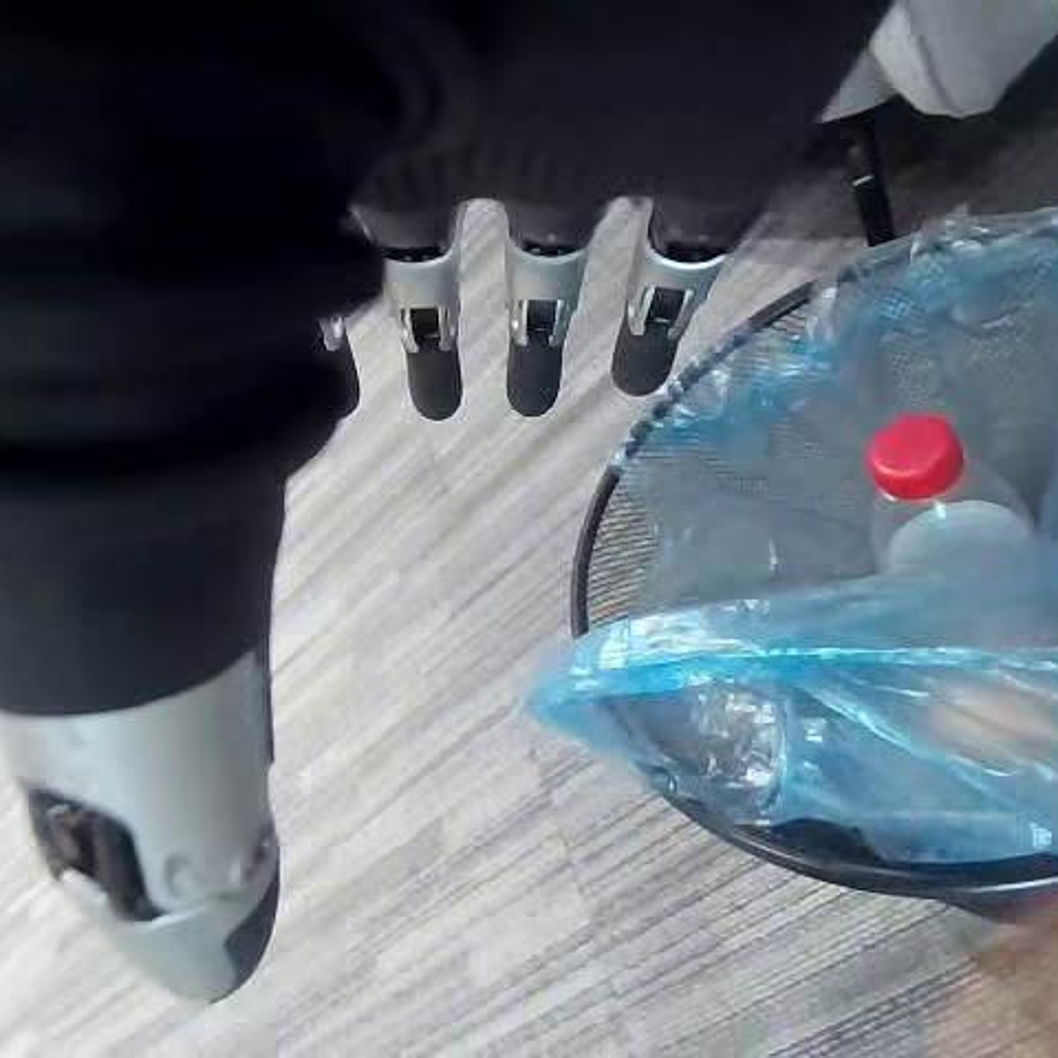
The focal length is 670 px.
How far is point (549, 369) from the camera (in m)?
0.220
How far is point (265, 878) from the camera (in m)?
0.105
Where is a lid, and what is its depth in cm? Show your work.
Position in the image: (915, 452)
Edge pixels: (916, 415), (916, 499)
Span in pixels = 499 - 415 = 84 px
Actual span: about 3.0 cm
Depth = focal length * actual span / span in pixels = 670 * 3.0 / 84 = 23.9 cm
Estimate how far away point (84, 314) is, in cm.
4.2
